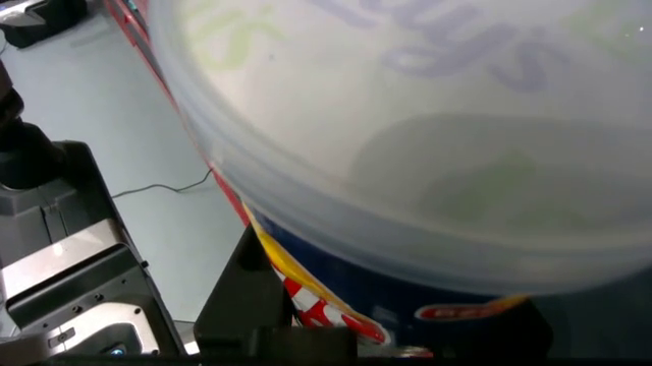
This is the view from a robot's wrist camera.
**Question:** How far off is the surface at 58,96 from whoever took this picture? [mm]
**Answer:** 1824 millimeters.

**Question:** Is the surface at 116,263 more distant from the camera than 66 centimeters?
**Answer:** No.

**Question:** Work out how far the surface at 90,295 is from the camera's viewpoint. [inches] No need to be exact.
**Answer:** 17 inches.

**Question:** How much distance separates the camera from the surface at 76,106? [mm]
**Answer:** 1756 millimeters.

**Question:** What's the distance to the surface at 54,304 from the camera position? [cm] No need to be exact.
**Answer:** 43 centimeters.

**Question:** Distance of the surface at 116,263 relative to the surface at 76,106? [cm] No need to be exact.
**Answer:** 174 centimeters.

